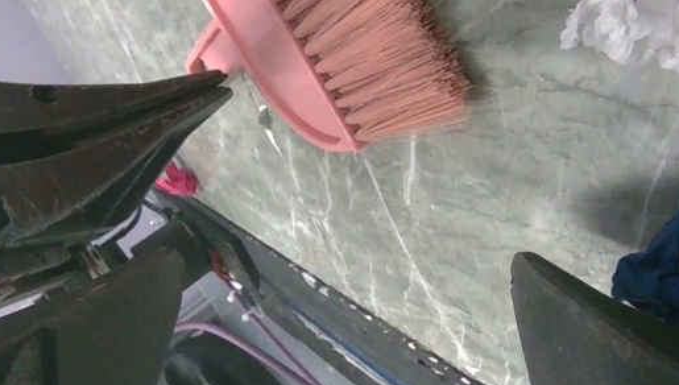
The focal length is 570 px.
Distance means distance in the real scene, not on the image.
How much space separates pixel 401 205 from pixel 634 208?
102mm

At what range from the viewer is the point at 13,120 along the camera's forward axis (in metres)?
0.180

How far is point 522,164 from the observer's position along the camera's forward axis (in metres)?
0.155

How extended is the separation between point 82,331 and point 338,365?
1.215ft

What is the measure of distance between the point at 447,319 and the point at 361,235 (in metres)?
0.056

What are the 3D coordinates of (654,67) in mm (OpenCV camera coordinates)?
(62, -24, 108)

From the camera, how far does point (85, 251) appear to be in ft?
0.769

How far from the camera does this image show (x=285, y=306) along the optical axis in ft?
1.551

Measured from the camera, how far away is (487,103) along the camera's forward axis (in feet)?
0.499

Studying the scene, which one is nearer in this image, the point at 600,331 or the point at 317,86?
the point at 600,331

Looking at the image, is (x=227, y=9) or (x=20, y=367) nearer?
(x=20, y=367)

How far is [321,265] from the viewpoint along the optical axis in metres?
0.354

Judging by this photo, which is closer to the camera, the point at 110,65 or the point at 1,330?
the point at 1,330

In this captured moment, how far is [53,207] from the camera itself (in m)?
0.177

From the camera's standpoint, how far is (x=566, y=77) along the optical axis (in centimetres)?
12.6

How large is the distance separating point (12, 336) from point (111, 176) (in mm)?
121

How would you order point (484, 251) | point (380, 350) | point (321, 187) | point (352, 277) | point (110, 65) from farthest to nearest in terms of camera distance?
point (110, 65)
point (380, 350)
point (352, 277)
point (321, 187)
point (484, 251)

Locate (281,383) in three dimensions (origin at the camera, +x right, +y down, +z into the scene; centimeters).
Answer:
(-7.5, 25.0, 75.7)

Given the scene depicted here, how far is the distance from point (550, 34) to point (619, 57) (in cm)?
2.9

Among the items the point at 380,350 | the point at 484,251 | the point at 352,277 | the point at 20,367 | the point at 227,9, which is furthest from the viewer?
the point at 380,350

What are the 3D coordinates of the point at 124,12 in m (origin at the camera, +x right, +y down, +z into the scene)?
(-0.136, -0.114, 0.366)

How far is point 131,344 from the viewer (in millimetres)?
119

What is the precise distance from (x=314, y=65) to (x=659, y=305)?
0.130 meters
